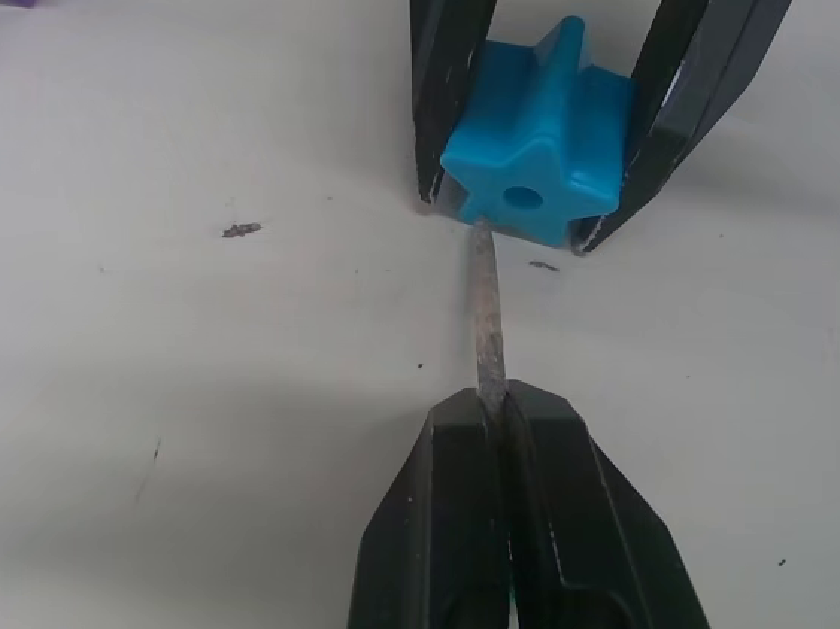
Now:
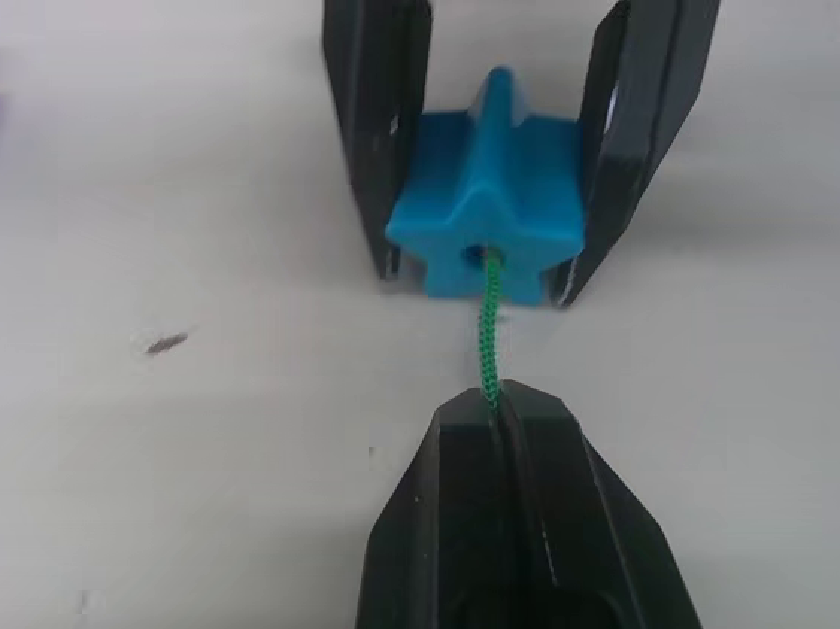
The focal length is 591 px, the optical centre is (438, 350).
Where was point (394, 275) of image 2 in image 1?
[434, 196]
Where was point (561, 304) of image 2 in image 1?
[582, 250]
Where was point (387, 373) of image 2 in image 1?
[413, 282]
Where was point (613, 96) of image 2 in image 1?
[678, 72]
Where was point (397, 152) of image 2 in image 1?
[464, 80]
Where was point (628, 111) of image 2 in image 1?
[686, 86]
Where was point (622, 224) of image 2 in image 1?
[654, 190]
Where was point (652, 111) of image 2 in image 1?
[708, 91]
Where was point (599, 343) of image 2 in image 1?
[605, 289]
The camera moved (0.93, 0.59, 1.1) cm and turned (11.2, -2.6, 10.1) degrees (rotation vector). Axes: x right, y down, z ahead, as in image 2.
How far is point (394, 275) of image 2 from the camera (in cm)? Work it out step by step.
Match in image 1: (434, 196)
Lens distortion: small
Corrected for the turn = (434, 196) rotated by (-11.2, 2.6, -10.1) degrees = (444, 315)
Disparity in x = 444 − 394 = 50 px
Pixels from centre = 444 − 438 = 6 px
Depth = (focal length × move right − pixels from centre × move ahead) ÷ disparity = (591 × 0.93 − 6 × 1.1) ÷ 50 = (549.63 − 6.6) ÷ 50 = 543.03 ÷ 50 = 10.9 cm
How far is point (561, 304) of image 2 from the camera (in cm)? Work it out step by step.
Match in image 1: (582, 250)
Lens distortion: small
Corrected for the turn = (582, 250) rotated by (-11.2, 2.6, -10.1) degrees = (598, 340)
Disparity in x = 598 − 561 = 37 px
Pixels from centre = 598 − 438 = 160 px
Depth = (focal length × move right − pixels from centre × move ahead) ÷ disparity = (591 × 0.93 − 160 × 1.1) ÷ 37 = (549.63 − 176) ÷ 37 = 373.63 ÷ 37 = 10.1 cm
